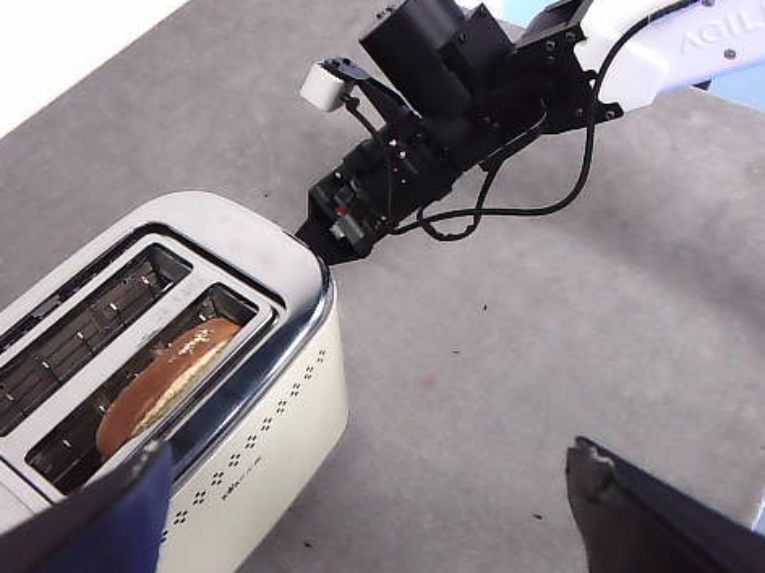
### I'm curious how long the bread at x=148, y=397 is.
I'd say 9.9 centimeters.

